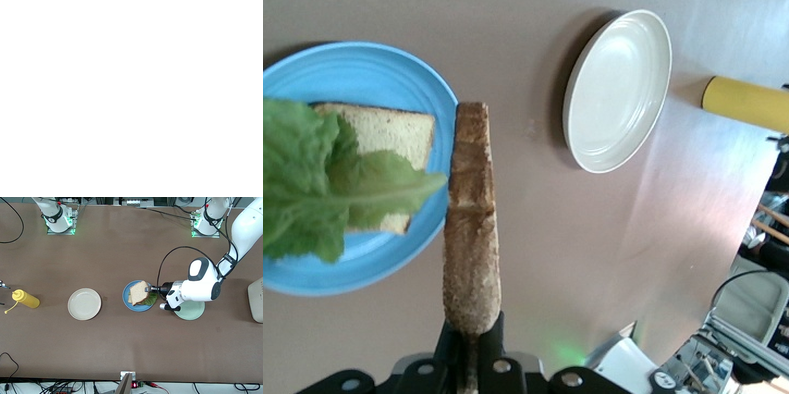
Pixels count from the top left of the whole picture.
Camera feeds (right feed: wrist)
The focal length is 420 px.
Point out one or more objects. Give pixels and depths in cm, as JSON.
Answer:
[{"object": "bottom bread slice", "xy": [384, 144], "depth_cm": 33.1}, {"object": "lettuce leaf", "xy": [292, 188], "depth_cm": 26.9}]

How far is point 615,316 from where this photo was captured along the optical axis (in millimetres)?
881

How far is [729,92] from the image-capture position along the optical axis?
0.708 meters

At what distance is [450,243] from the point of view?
0.142m

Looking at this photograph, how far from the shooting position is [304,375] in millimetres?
390

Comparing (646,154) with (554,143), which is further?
(646,154)

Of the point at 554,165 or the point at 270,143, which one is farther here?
the point at 554,165

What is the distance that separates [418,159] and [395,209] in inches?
1.94

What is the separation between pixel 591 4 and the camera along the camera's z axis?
1.461 ft

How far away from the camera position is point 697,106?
2.422 feet

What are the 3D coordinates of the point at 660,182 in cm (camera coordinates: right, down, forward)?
(24.0, -2.7, 76.5)

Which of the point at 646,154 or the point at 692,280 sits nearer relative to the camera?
the point at 646,154

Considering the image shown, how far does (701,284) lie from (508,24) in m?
1.109

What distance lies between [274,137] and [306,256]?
0.367 ft

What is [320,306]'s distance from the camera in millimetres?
369

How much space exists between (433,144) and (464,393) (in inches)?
10.30

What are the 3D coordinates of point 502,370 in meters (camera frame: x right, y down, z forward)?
(-0.006, 0.048, 0.118)

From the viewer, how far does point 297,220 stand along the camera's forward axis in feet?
0.924
